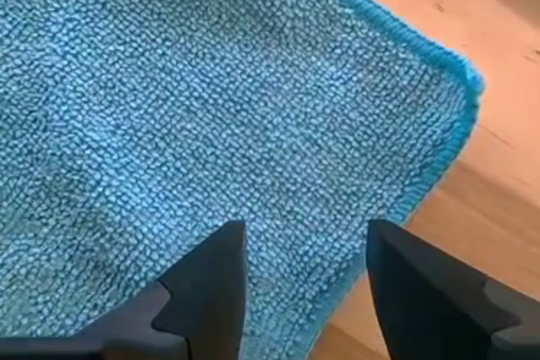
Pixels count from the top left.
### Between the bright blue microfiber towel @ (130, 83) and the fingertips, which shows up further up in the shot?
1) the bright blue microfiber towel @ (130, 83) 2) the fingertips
1

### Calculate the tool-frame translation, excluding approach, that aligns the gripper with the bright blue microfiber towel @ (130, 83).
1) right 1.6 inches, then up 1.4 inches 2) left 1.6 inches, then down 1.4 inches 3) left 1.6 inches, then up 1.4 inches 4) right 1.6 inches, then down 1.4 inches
3

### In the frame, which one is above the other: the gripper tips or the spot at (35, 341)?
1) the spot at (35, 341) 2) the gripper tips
2

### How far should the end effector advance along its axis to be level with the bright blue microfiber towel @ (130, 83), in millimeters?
11 millimeters

